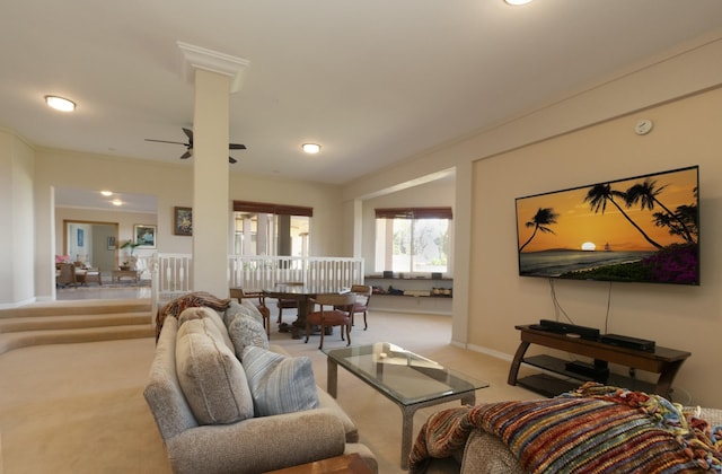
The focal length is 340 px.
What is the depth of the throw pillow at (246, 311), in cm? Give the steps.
Opposite edges: (223, 318), (261, 315)
Physical span ≈ 32.4 cm
Apparent span = √((261 − 223)² + (318 − 315)²) = 38 px
Depth = focal length × physical span ÷ apparent span = 340 × 32.4 ÷ 38 = 289.9 cm
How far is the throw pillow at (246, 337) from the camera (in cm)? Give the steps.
Opposite edges: (238, 314), (241, 360)
Physical span ≈ 32.8 cm
Apparent span = √((241 − 238)² + (360 − 314)²) = 46 px
Depth = focal length × physical span ÷ apparent span = 340 × 32.8 ÷ 46 = 242.4 cm
